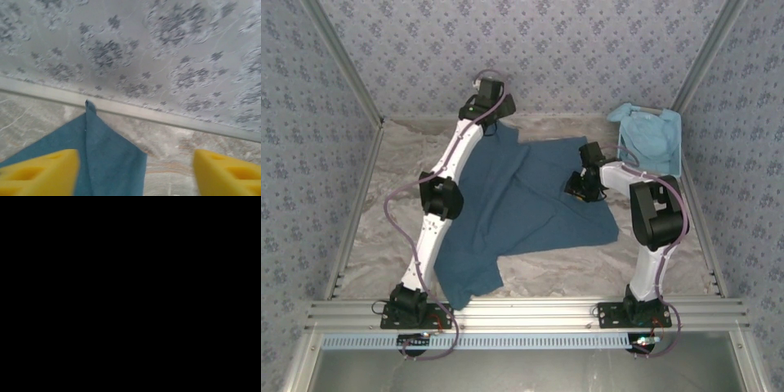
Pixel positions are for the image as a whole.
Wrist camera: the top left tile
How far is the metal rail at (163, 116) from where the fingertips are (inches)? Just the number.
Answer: 8.0
